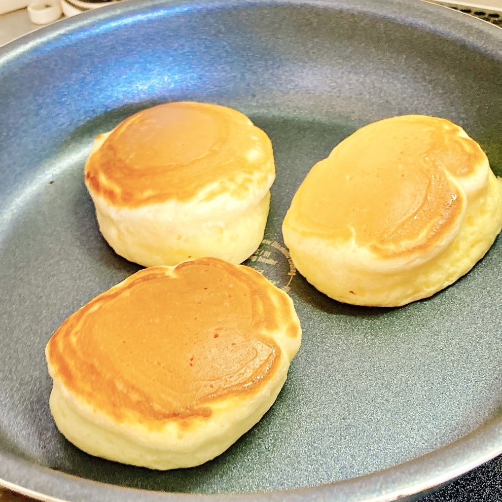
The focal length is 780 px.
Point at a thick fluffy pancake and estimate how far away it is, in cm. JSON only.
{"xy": [171, 363], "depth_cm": 29.4}
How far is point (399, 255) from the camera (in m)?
0.324
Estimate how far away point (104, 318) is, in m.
0.309
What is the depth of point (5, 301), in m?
0.370
